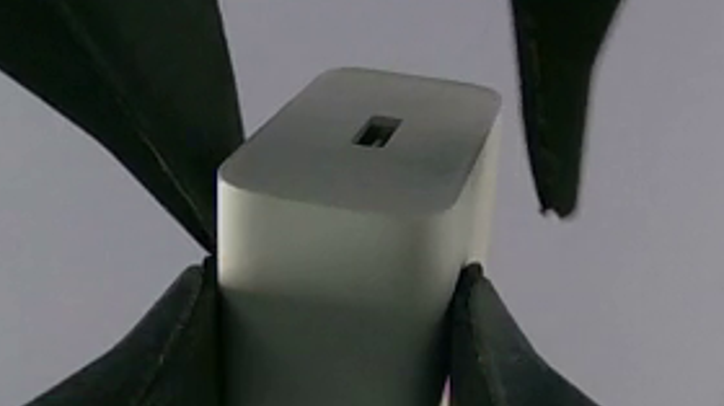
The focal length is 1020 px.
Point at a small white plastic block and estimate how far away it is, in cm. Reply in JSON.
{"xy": [355, 205], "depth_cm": 12.3}
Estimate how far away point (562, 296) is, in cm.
64.9
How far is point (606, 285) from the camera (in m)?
0.64
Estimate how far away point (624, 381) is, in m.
0.67
